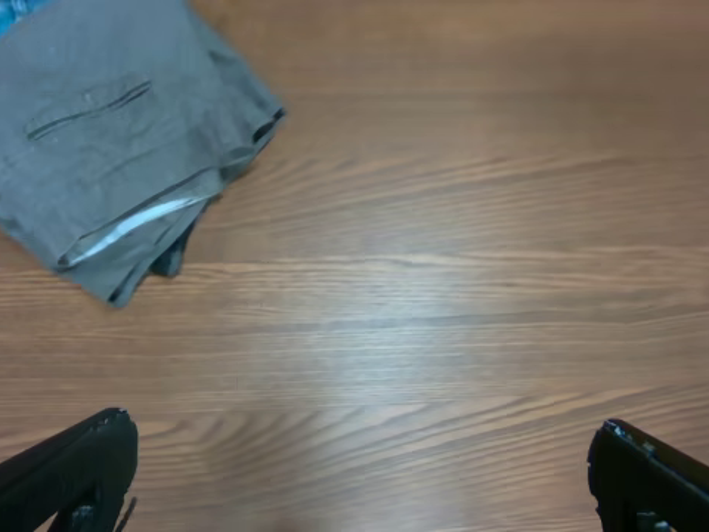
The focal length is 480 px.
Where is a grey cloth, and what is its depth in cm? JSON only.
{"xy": [107, 116], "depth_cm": 47.4}
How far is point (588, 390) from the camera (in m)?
0.524
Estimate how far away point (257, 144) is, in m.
0.552
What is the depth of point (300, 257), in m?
0.533
